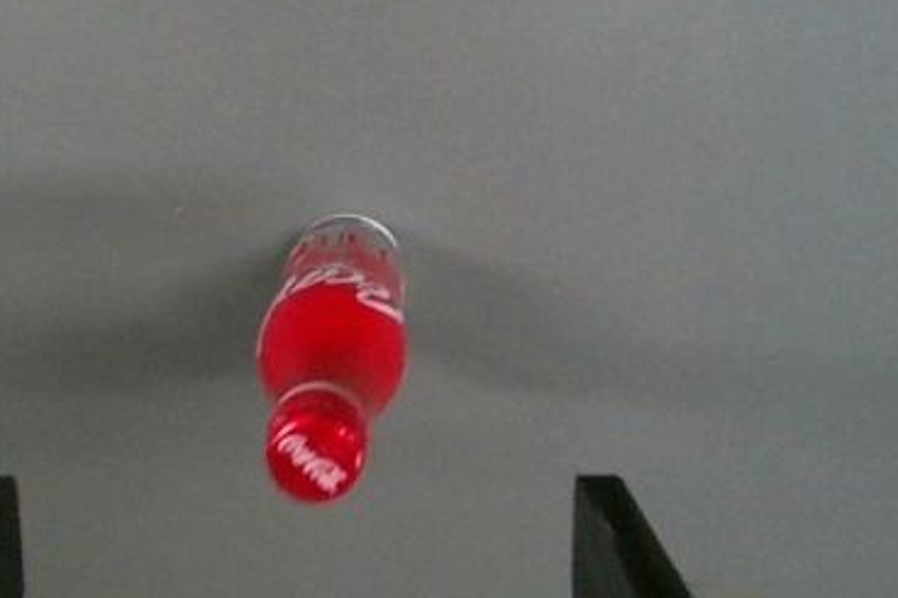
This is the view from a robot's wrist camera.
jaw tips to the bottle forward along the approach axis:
14.0 centimeters
